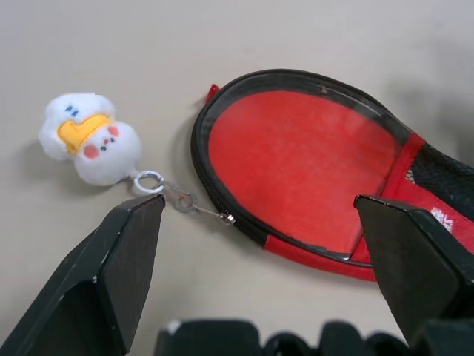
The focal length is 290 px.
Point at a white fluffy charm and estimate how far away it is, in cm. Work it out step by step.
Location: (81, 133)
Endpoints: (75, 168), (115, 111)
Size in the image = √((115 - 75)² + (168 - 111)²) = 70 px
True size ≈ 3.9 cm
Distance = focal length × true size / size in the image = 290 × 3.9 / 70 = 16.2 cm
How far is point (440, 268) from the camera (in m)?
0.062
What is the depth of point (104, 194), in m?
0.181
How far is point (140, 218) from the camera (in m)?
0.080
